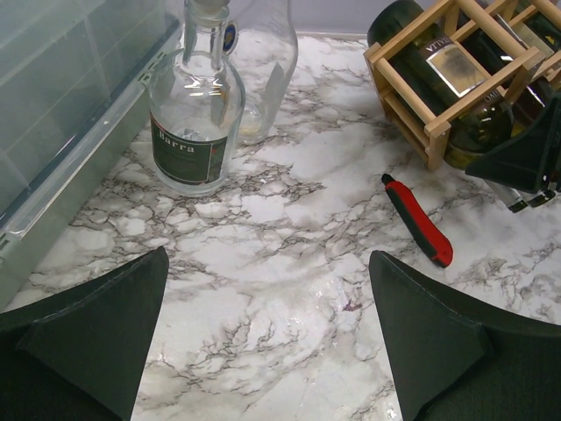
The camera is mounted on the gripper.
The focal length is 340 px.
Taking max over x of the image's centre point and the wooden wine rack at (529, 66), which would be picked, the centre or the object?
the object
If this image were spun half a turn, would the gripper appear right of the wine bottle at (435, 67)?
yes
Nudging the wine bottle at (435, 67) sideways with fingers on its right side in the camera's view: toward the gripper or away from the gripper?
toward the gripper
